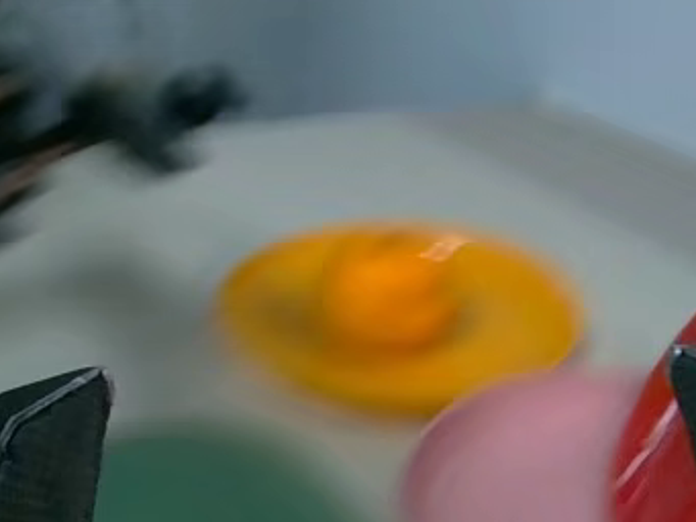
z offset the spot at 427,357 from the spot at 307,445 - 7 cm
which nearer the spot at 421,463 or the spot at 597,366 - the spot at 421,463
far object the spot at 466,414 vs the spot at 325,331 - the spot at 325,331
the spot at 380,123 camera depth - 85 cm
distance from the spot at 466,414 to the spot at 427,357 - 7 cm
